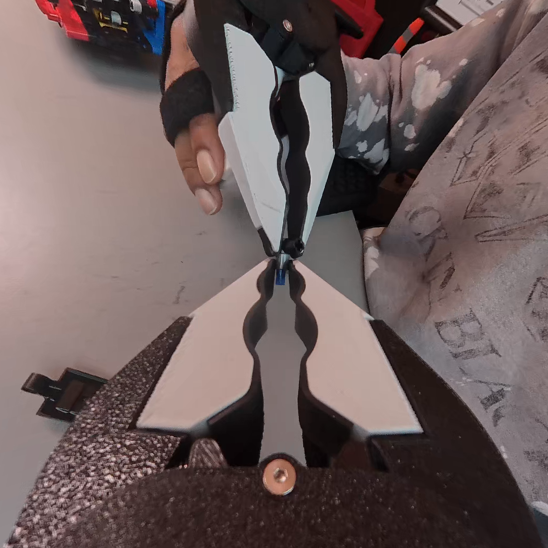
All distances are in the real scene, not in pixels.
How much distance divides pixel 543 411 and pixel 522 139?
0.629 feet

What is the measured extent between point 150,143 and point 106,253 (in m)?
0.134

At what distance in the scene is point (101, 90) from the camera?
295 millimetres

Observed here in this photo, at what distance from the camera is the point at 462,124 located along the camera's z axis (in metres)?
0.274

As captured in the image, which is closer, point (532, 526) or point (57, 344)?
point (532, 526)

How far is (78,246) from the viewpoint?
19.8cm

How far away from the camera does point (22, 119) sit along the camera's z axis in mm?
240

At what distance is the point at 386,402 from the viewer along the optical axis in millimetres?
66

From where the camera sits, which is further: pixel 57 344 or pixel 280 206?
pixel 57 344

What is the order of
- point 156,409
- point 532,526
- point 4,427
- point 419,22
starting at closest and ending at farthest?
point 532,526 < point 156,409 < point 4,427 < point 419,22

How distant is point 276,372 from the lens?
19.9 cm

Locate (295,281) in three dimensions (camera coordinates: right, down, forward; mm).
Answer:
(9, 4, 121)

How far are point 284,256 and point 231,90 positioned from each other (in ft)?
0.250

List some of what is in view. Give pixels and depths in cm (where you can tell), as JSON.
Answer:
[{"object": "small blue pin", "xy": [280, 277]}, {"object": "dark grey holed beam", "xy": [295, 247], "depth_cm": 14.3}]

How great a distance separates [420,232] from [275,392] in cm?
19.8

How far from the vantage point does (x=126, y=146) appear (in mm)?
266

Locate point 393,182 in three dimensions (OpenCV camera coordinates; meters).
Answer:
(0.207, -0.154, 0.496)

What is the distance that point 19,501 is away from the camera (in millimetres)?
121
